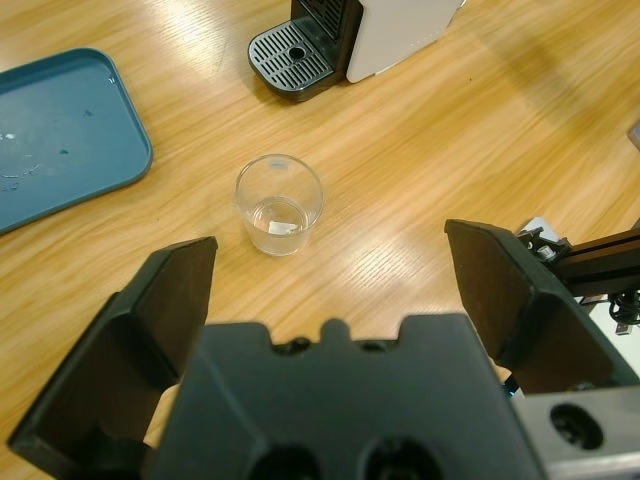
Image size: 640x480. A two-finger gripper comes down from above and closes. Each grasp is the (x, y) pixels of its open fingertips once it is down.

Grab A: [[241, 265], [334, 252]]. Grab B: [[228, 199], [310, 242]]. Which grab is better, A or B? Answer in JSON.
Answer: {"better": "B", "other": "slips"}

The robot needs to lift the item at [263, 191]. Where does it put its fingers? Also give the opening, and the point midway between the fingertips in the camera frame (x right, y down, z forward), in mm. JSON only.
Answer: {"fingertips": [[234, 215], [326, 206]], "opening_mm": 90, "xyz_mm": [-44, -48, 292]}

